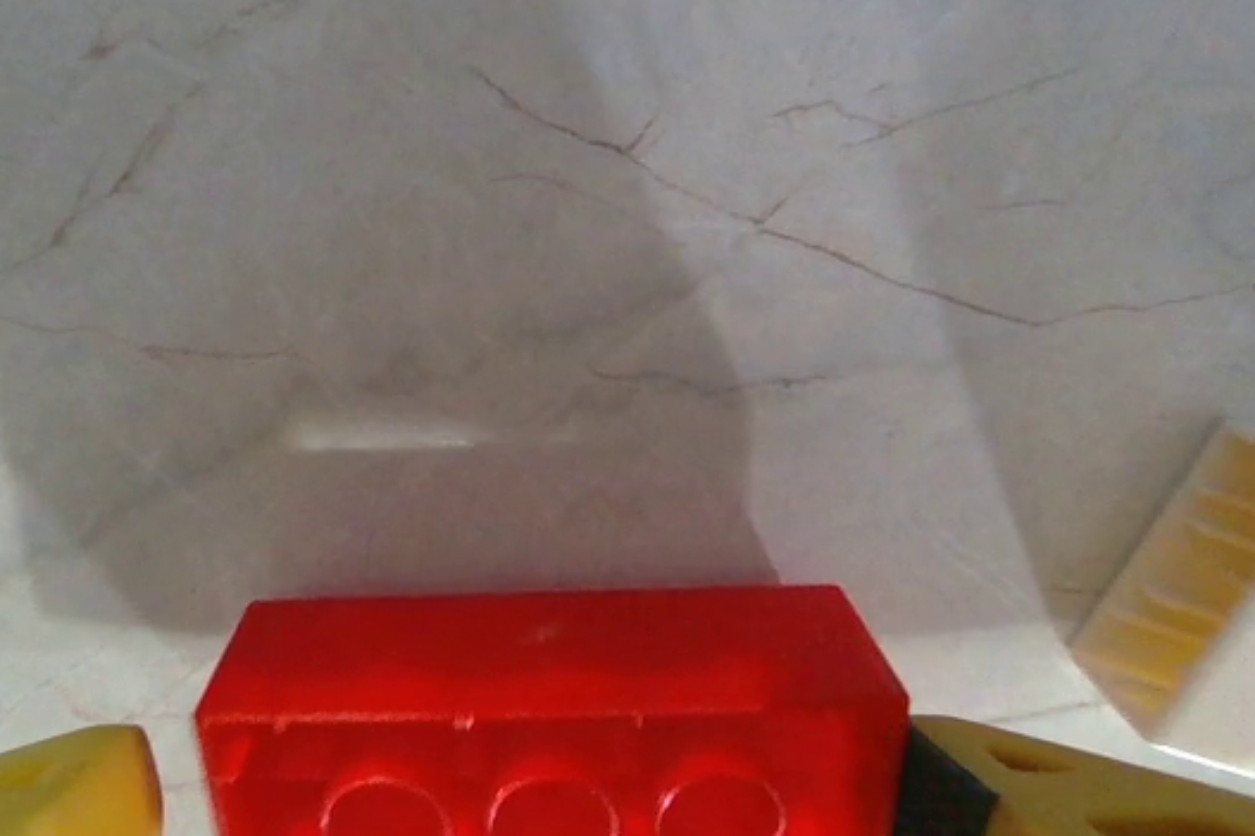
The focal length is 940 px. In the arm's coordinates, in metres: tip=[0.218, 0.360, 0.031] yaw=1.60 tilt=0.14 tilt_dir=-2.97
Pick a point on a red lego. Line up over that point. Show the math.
Red lego: pixel (537, 777)
Spot straight below the gripper: (515, 772)
Gap right in the image ~ 0.002 m
Gap up in the image ~ 0.004 m
Image right, in the arm's axes = (cos(yaw), sin(yaw)) = (cos(1.60), sin(1.60)) = (-0.029, 1.000)
Image up, in the arm's axes = (-sin(yaw), cos(yaw)) = (-1.000, -0.029)
Move = gap right * image right + gap up * image up = 0.002 * (-0.029, 1.000) + 0.004 * (-1.000, -0.029) = (-0.004, 0.002) m
Goal = tip + move = (0.218, 0.360) + (-0.004, 0.002) = (0.214, 0.362) m
Distance to move = sqrt((-0.004)**2 + 0.002**2) = 0.004 m
Lined up already (within 0.02 m)? 0.004 < 0.02, so yes
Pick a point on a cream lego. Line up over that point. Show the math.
Cream lego: pixel (1191, 572)
Spot straight below the gripper: (515, 772)
Gap right in the image ~ 0.069 m
Gap up in the image ~ 0.017 m
Image right, in the arm's axes = (cos(yaw), sin(yaw)) = (cos(1.60), sin(1.60)) = (-0.029, 1.000)
Image up, in the arm's axes = (-sin(yaw), cos(yaw)) = (-1.000, -0.029)
Move = gap right * image right + gap up * image up = 0.069 * (-0.029, 1.000) + 0.017 * (-1.000, -0.029) = (-0.019, 0.069) m
Goal = tip + move = (0.218, 0.360) + (-0.019, 0.069) = (0.199, 0.429) m
Distance to move = sqrt((-0.019)**2 + 0.069**2) = 0.072 m
Lined up already (within 0.02 m)? 0.072 >= 0.02, so no
